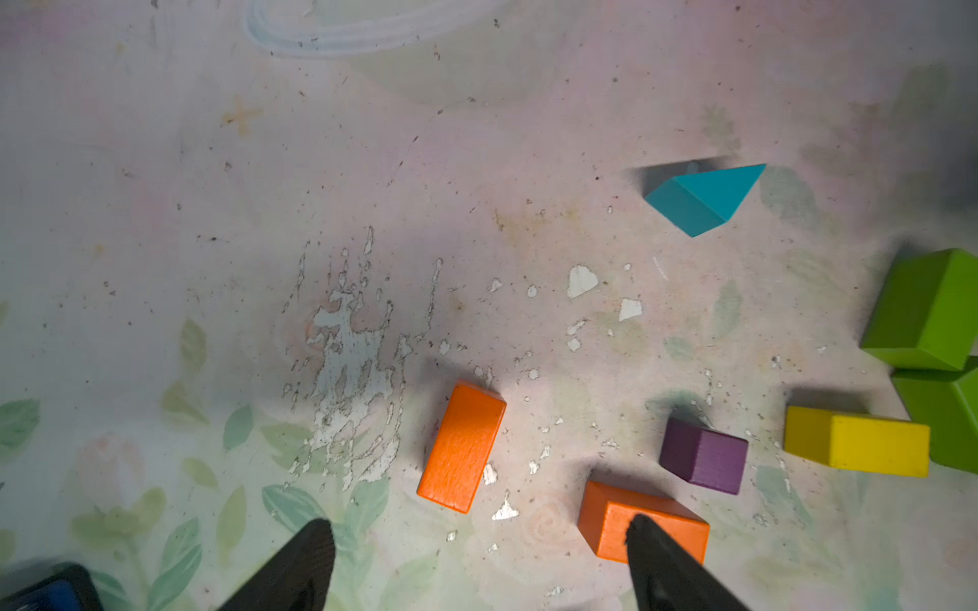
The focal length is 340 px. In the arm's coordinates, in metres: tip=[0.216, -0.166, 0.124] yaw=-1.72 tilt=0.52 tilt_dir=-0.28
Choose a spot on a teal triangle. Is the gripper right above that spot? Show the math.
Teal triangle: at (721, 187)
Where the gripper would land: (470, 428)
Gap right in the image ≈ 0.139 m
Gap up in the image ≈ 0.121 m
Image right, in the arm's axes = (cos(yaw), sin(yaw)) = (cos(-1.72), sin(-1.72)) = (-0.149, -0.989)
Image up, in the arm's axes = (-sin(yaw), cos(yaw)) = (0.989, -0.149)
Move = gap right × image right + gap up × image up = 0.139 × (-0.149, -0.989) + 0.121 × (0.989, -0.149) = (0.099, -0.155) m
Target = tip + move = (0.216, -0.166) + (0.099, -0.155) = (0.315, -0.321) m
Length of the move = √(0.099² + (-0.155)²) = 0.184 m
Lined up (within 0.02 m)? 0.184 ≥ 0.02, so no
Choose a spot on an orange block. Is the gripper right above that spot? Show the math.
Orange block: at (477, 408)
Where the gripper would land: (470, 428)
Gap right in the image ≈ 0.004 m
Gap up in the image ≈ 0.010 m
Image right, in the arm's axes = (cos(yaw), sin(yaw)) = (cos(-1.72), sin(-1.72)) = (-0.149, -0.989)
Image up, in the arm's axes = (-sin(yaw), cos(yaw)) = (0.989, -0.149)
Move = gap right × image right + gap up × image up = 0.004 × (-0.149, -0.989) + 0.010 × (0.989, -0.149) = (0.009, -0.005) m
Target = tip + move = (0.216, -0.166) + (0.009, -0.005) = (0.225, -0.171) m
Length of the move = √(0.009² + (-0.005)²) = 0.010 m
Lined up (within 0.02 m)? 0.010 < 0.02, so yes
